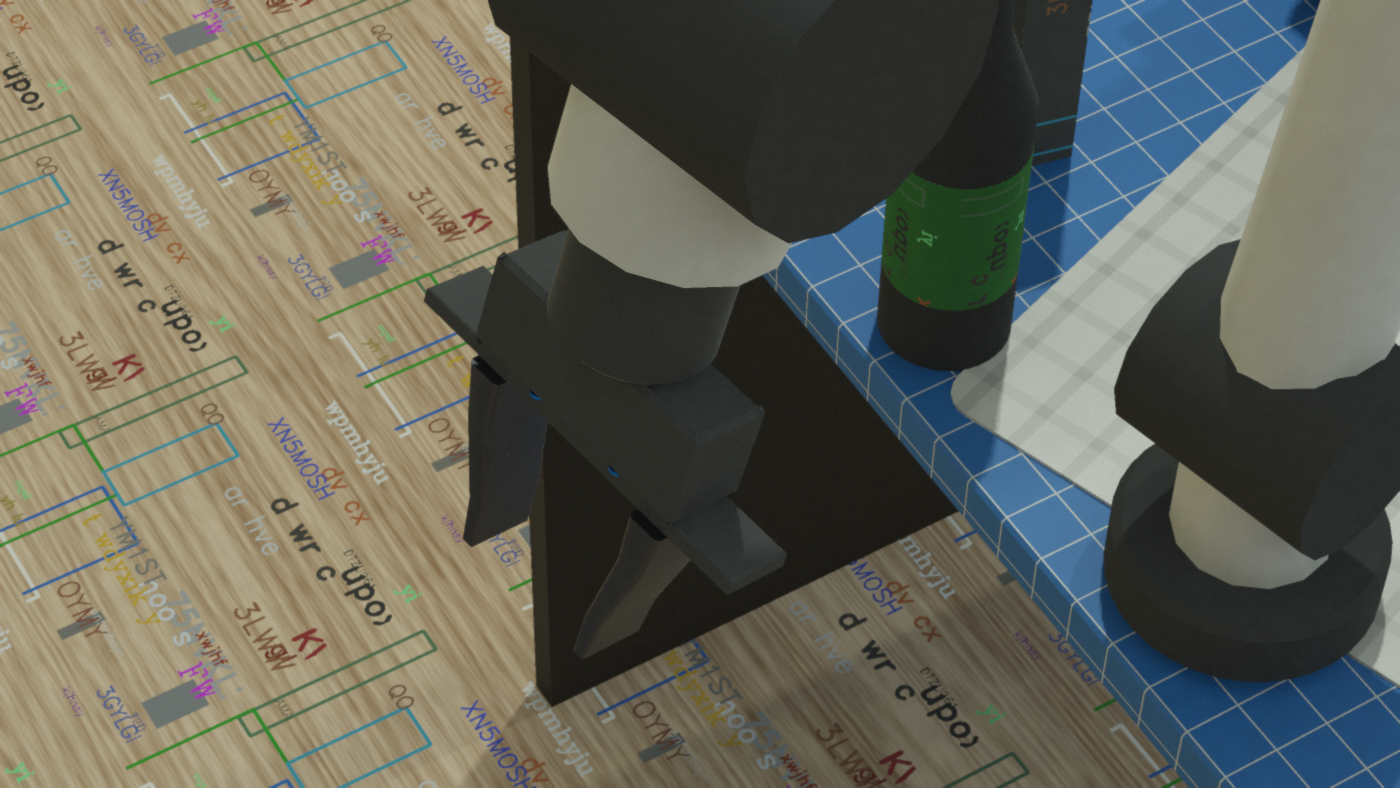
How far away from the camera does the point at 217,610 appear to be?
2.17 m

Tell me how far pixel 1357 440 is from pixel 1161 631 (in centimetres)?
14.1

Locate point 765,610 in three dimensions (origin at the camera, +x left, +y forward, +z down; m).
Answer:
(-0.042, 2.171, 0.138)

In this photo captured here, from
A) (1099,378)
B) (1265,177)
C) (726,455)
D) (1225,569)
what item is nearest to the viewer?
(726,455)

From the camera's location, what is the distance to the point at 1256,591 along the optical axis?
1372 mm

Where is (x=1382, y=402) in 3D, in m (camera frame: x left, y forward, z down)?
(-0.257, 1.277, 0.003)

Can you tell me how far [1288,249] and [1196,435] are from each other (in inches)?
3.72

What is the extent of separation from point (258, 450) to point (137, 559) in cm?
11.6

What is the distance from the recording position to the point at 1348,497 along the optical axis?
1311 mm

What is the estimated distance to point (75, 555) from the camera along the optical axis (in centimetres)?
219.2

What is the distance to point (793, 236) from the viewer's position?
843 millimetres

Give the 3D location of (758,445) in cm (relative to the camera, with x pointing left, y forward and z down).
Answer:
(-3.5, 204.4, 3.1)

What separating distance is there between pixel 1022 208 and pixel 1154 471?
0.12 metres

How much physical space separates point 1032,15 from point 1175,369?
9.77 inches

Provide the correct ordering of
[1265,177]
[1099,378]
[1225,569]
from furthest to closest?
[1099,378] > [1225,569] > [1265,177]

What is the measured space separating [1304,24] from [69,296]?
1012 mm

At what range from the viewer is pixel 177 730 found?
2105mm

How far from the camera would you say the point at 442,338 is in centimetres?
231.8

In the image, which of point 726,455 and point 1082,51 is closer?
point 726,455

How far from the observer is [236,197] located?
240.1 cm

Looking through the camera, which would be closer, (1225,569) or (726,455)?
(726,455)

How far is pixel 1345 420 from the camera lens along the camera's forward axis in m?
1.28
